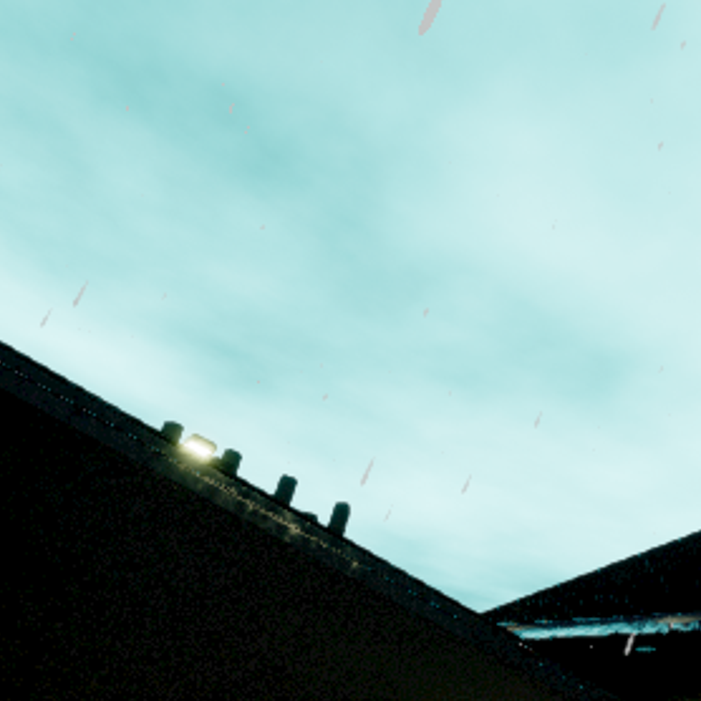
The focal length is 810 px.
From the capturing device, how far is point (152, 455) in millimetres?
4817

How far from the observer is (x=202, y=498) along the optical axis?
489 cm

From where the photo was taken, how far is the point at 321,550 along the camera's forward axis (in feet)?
17.0

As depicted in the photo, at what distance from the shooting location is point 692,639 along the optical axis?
9539 millimetres

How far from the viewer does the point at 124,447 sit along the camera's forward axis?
15.6 feet

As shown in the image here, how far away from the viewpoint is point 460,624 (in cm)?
554
